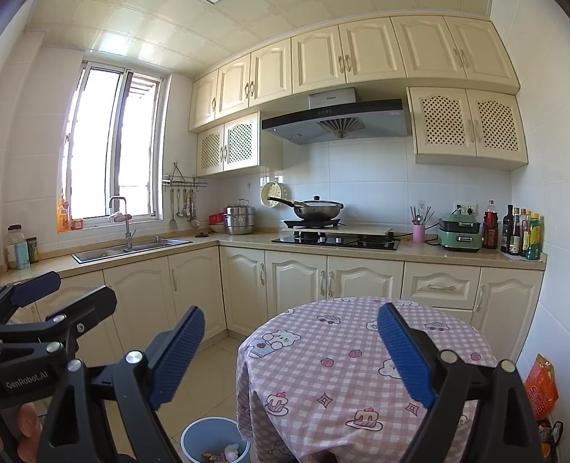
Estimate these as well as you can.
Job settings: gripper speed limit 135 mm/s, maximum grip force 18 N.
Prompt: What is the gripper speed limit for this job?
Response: The gripper speed limit is 135 mm/s.

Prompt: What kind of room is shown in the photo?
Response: It is a kitchen with cream cabinets and a long countertop.

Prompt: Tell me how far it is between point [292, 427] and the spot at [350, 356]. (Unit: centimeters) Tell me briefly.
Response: About 21 centimeters, straight-line.

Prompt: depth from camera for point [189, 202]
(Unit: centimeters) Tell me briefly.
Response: Around 204 centimeters.

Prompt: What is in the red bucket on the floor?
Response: The bucket is light blue, not red; it holds some bits of rubbish.

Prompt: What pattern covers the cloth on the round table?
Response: The cloth has a checked pattern with cartoon-style pictures printed on it.

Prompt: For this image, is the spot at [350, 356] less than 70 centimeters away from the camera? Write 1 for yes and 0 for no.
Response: 1

